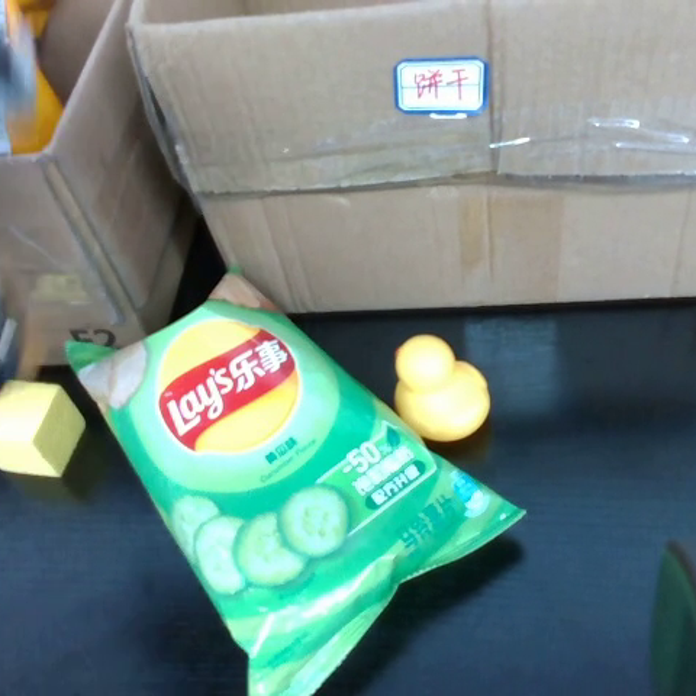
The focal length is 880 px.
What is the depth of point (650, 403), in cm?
44.0
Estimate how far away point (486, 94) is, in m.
0.370
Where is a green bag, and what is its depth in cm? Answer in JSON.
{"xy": [303, 500], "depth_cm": 37.4}
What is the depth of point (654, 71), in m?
0.355
